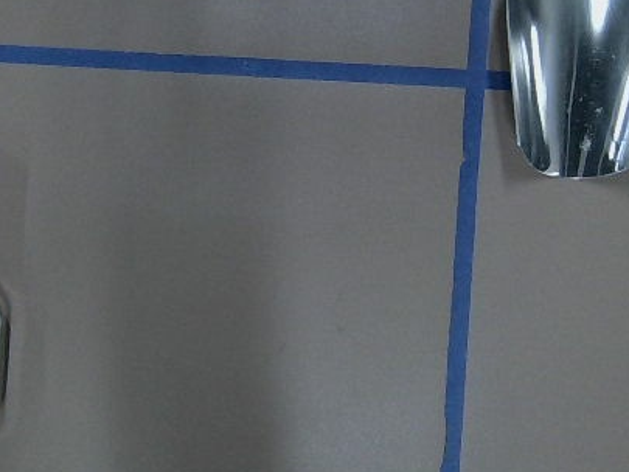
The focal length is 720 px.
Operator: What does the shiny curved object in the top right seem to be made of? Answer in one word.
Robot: Metal
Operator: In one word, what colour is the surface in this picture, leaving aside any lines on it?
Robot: Grey
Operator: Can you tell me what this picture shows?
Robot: A plain grey surface is crossed by two blue lines, with a shiny, curved silver object reaching in at the top right and a sliver of something dark at the left edge.
Operator: depth of the surface at (x=0, y=457)
Use a full sentence.
Robot: The image puts the surface at (x=0, y=457) at a depth of 39.3 centimetres.
Operator: Estimate, in the real 3D scene, the distance from the point at (x=604, y=22) to the surface at (x=28, y=305). Use a full sentence.
Robot: The distance separating the point at (x=604, y=22) and the surface at (x=28, y=305) is roughly 33.5 centimetres.
